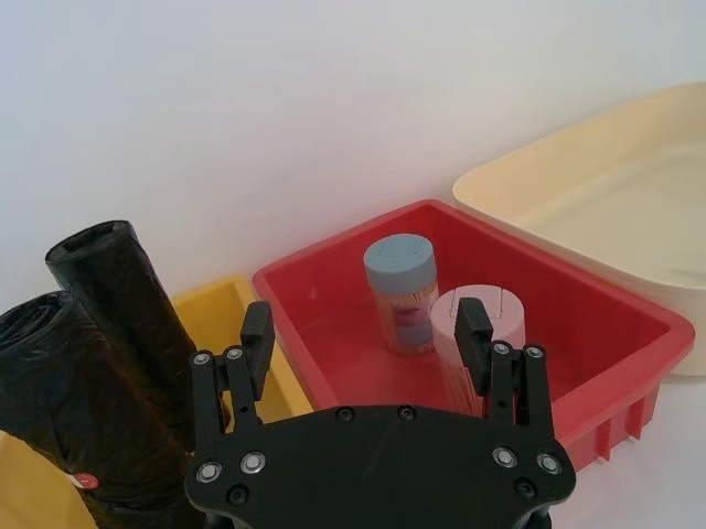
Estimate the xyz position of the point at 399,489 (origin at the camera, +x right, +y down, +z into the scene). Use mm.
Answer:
(11, 52, 101)

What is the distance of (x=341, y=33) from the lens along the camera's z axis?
13.75 inches

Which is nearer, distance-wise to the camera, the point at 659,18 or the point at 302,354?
the point at 302,354

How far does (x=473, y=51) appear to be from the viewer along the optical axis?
406 mm

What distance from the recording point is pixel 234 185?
355mm

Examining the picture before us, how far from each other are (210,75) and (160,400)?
0.232 metres

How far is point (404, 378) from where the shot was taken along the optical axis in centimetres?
31.9

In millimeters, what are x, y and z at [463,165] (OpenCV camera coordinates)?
(115, -103, 447)

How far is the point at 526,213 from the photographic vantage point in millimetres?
464

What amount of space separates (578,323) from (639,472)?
88 mm

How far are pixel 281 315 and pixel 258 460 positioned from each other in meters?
0.197

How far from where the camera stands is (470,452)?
0.108 metres

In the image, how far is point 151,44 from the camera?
298mm

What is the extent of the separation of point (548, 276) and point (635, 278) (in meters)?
0.052

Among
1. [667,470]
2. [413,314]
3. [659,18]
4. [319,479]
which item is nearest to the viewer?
[319,479]

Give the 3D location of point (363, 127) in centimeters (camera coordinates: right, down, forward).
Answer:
(1.0, -12.3, 38.6)

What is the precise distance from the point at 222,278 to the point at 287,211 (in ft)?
0.266

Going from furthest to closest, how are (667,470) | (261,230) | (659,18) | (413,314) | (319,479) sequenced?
1. (659,18)
2. (261,230)
3. (413,314)
4. (667,470)
5. (319,479)

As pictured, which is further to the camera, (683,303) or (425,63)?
(425,63)

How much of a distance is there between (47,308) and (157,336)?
0.084m

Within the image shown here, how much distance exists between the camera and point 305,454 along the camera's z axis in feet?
0.360

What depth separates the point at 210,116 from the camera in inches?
12.98

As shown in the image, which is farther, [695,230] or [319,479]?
[695,230]
